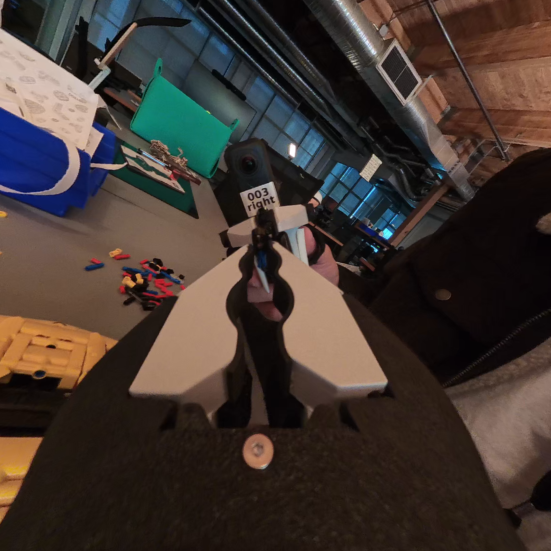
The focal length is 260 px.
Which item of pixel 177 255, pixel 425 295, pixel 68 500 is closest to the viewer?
pixel 68 500

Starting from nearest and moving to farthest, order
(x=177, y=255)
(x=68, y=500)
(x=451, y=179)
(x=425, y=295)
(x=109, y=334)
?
(x=68, y=500) < (x=109, y=334) < (x=425, y=295) < (x=177, y=255) < (x=451, y=179)

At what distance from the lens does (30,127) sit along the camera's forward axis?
0.27 metres

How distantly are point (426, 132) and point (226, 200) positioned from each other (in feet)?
13.34

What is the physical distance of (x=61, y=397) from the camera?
149mm

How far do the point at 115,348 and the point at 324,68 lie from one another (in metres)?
5.97

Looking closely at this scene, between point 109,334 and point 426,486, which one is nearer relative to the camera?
point 426,486

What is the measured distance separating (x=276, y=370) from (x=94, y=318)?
216 millimetres

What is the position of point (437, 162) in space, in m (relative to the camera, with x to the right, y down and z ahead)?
(2.681, -1.892, 4.458)

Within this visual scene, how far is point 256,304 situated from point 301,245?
10.0 centimetres

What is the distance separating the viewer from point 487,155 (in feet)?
14.30

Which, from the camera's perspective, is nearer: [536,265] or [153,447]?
[153,447]

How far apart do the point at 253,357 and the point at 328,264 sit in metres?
0.18

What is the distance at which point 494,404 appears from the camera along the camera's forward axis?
0.821ft

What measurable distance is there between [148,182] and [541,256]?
30.75 inches

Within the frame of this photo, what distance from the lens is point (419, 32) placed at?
11.354 ft

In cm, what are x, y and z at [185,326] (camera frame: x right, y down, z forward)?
(-2.9, 1.6, 8.1)

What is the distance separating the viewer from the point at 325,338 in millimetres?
79

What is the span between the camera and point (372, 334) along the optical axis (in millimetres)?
82

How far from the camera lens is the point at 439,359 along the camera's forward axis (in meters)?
0.29

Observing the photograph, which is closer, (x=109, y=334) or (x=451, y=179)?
(x=109, y=334)

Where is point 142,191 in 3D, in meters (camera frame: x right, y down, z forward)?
(-0.324, -0.204, 0.617)

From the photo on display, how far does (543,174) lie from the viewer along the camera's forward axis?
28.4 cm
